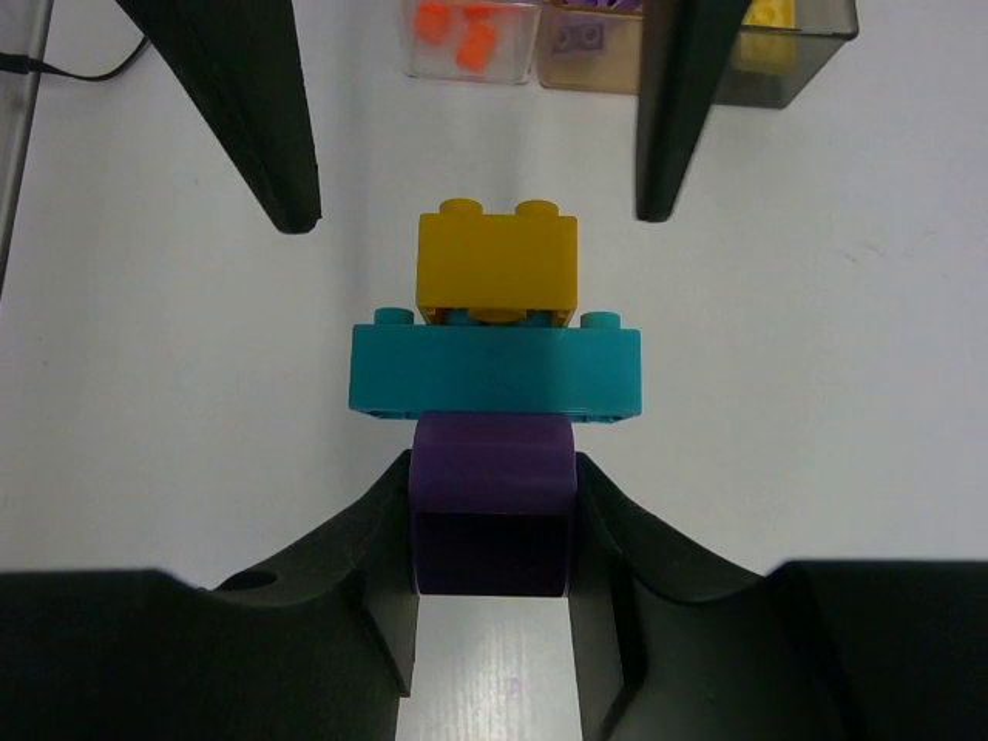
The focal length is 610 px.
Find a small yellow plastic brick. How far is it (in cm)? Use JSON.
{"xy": [499, 266], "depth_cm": 12.2}
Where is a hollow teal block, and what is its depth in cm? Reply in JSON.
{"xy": [409, 369], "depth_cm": 13.2}
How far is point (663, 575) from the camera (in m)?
0.075
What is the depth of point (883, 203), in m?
0.364
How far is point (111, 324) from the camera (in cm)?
30.8
